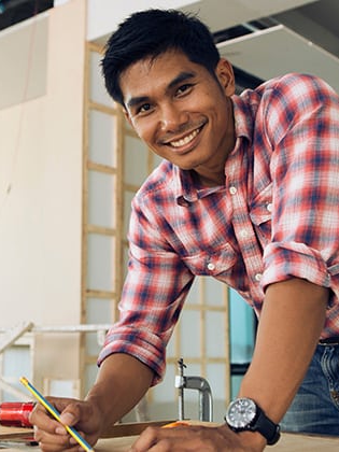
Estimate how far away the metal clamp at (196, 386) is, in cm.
138.2
